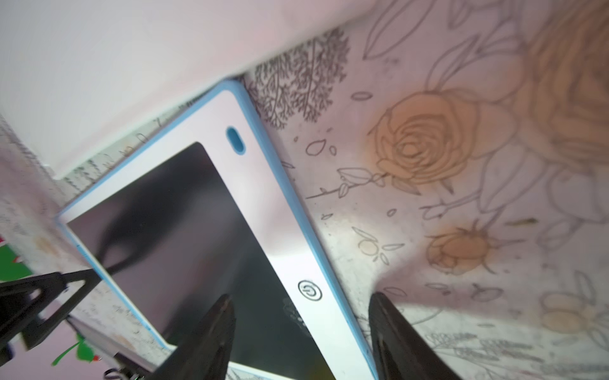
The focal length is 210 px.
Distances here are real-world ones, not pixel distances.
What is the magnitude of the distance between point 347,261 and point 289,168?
0.148ft

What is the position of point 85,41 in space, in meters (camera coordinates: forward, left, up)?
(0.074, 0.075, 0.047)

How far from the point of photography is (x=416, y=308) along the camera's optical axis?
9.3 cm

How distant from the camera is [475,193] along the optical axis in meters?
0.066

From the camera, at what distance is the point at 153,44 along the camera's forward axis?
0.068 metres

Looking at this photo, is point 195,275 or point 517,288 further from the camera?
point 195,275

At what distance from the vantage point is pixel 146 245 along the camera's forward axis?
5.16 inches

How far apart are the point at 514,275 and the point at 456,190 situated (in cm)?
4.0

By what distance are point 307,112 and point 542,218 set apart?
78mm

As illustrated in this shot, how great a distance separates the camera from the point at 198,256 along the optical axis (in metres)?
0.118

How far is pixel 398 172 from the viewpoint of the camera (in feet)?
0.226

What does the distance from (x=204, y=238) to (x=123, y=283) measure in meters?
0.117

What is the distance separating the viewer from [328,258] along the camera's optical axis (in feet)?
0.306

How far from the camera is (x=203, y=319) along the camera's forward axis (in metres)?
0.079

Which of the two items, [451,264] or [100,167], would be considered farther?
[100,167]

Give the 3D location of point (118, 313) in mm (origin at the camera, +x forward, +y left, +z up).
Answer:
(227, 194, -124)

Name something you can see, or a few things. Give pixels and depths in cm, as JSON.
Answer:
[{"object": "round button", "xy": [310, 290], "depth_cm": 10.3}]

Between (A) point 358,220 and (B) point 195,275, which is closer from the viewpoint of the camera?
(A) point 358,220
